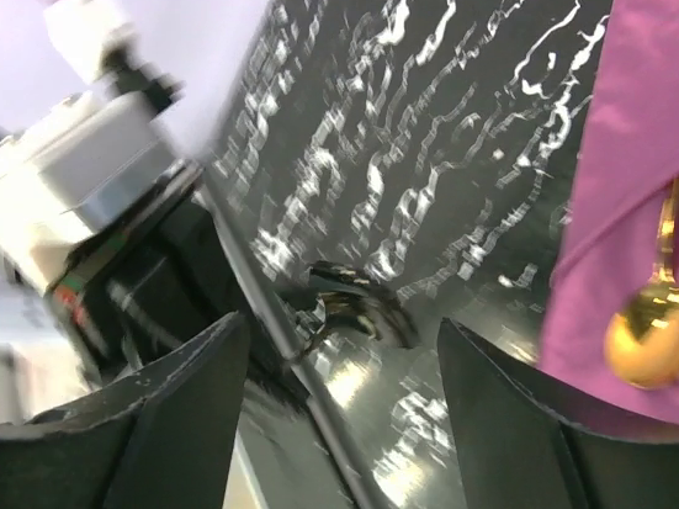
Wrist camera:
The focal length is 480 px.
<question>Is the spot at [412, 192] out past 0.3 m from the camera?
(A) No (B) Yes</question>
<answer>B</answer>
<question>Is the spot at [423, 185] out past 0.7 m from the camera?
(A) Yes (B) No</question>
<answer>B</answer>
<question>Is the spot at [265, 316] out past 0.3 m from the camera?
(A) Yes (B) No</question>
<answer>A</answer>
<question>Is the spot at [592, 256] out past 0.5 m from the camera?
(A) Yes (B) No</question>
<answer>B</answer>
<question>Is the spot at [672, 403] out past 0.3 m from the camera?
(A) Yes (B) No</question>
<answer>B</answer>
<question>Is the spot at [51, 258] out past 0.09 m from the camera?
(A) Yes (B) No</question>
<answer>A</answer>
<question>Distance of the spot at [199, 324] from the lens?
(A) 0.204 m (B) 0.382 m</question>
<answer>A</answer>
